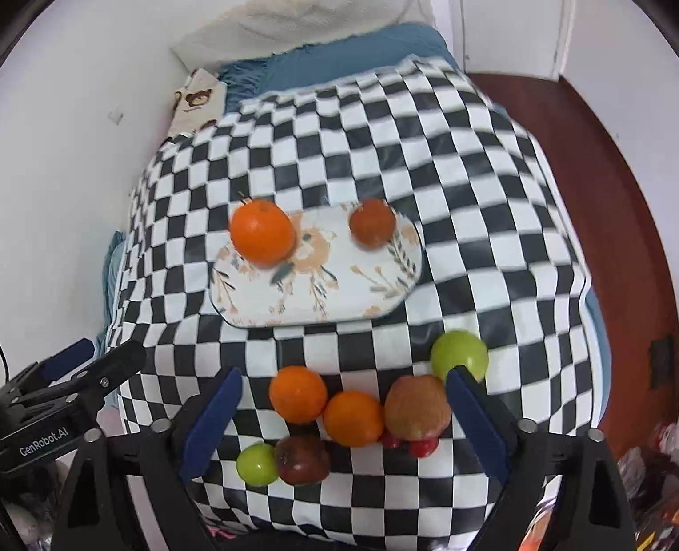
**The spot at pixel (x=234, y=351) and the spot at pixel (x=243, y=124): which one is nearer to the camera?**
the spot at pixel (x=234, y=351)

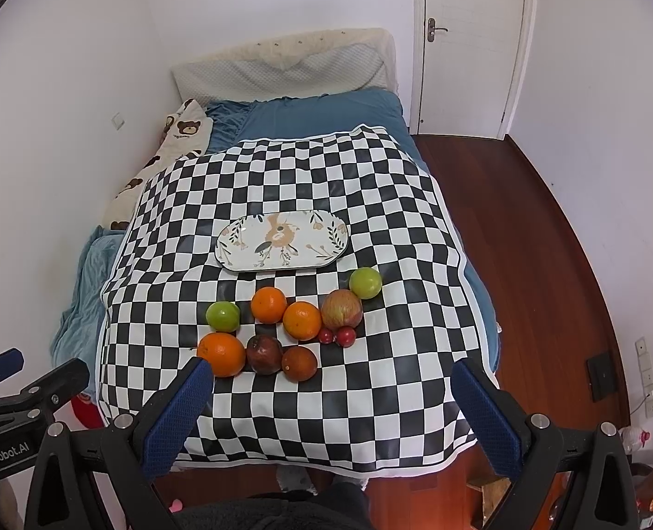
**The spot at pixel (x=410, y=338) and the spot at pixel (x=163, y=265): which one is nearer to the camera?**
the spot at pixel (x=410, y=338)

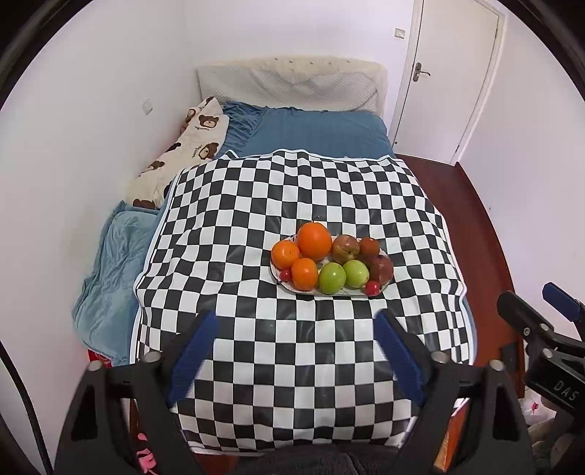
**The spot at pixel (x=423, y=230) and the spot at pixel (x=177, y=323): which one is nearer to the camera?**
the spot at pixel (x=177, y=323)

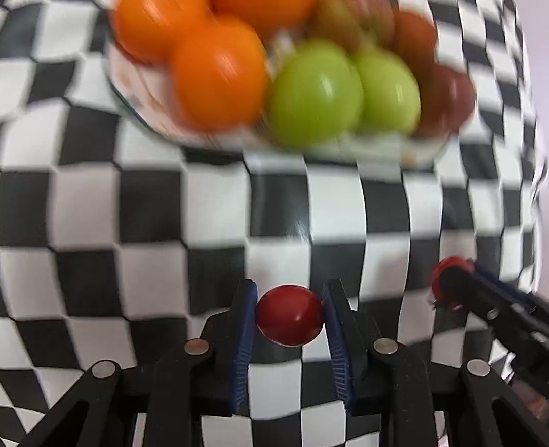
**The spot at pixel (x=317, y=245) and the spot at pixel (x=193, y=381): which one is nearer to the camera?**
the spot at pixel (x=193, y=381)

